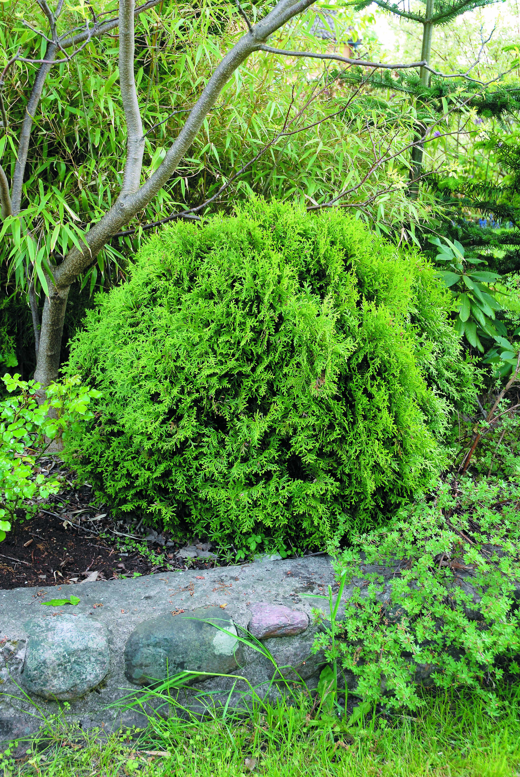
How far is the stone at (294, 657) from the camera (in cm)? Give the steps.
Endpoints: (267, 648), (316, 632)
Actual size ≈ 13.1 cm
Apparent size = sqrt((316 - 267)^2 + (648 - 632)^2) = 52 px
Focal length ≈ 930 px
Distance = focal length * actual size / apparent size = 930 * 13.1 / 52 = 234.3 cm
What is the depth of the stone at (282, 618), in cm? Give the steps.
Endpoints: (249, 620), (308, 626)
Actual size ≈ 15.1 cm
Apparent size = sqrt((308 - 249)^2 + (626 - 620)^2) = 59 px
Distance = focal length * actual size / apparent size = 930 * 15.1 / 59 = 238.0 cm
